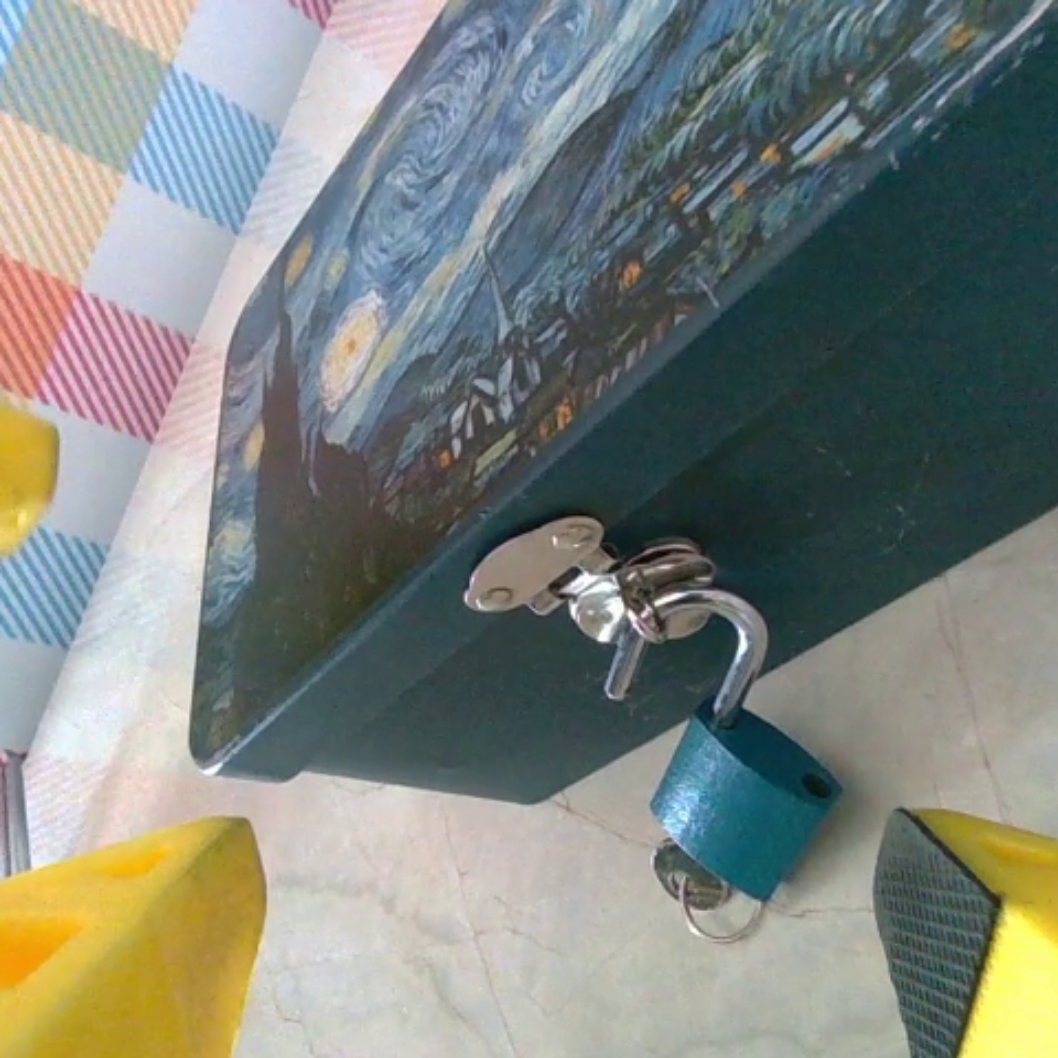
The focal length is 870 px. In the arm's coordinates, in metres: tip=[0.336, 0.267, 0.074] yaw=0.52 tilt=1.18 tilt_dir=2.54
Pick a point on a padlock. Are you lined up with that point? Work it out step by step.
Padlock: at (743, 801)
Spot straight below the gripper: (876, 906)
Gap right in the picture ≈ -0.011 m
Gap up in the picture ≈ 0.015 m
Picture right, in the arm's axes = (cos(yaw), sin(yaw)) = (cos(0.52), sin(0.52)) = (0.868, 0.497)
Picture up, in the arm's axes = (-sin(yaw), cos(yaw)) = (-0.497, 0.868)
Move = gap right × picture right + gap up × picture up = -0.011 × (0.868, 0.497) + 0.015 × (-0.497, 0.868) = (-0.017, 0.008) m
Goal = tip + move = (0.336, 0.267) + (-0.017, 0.008) = (0.319, 0.275) m
Distance to move = √((-0.017)² + 0.008²) = 0.019 m
Lined up (within 0.02 m)? 0.019 < 0.02, so yes
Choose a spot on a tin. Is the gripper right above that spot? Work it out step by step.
Tin: at (964, 375)
Spot straight below the gripper: (876, 906)
Gap right in the picture ≈ 0.045 m
Gap up in the picture ≈ 0.051 m
Picture right, in the arm's axes = (cos(yaw), sin(yaw)) = (cos(0.52), sin(0.52)) = (0.868, 0.497)
Picture up, in the arm's axes = (-sin(yaw), cos(yaw)) = (-0.497, 0.868)
Move = gap right × picture right + gap up × picture up = 0.045 × (0.868, 0.497) + 0.051 × (-0.497, 0.868) = (0.014, 0.067) m
Goal = tip + move = (0.336, 0.267) + (0.014, 0.067) = (0.350, 0.334) m
Distance to move = √(0.014² + 0.067²) = 0.068 m
Lined up (within 0.02 m)? 0.068 ≥ 0.02, so no
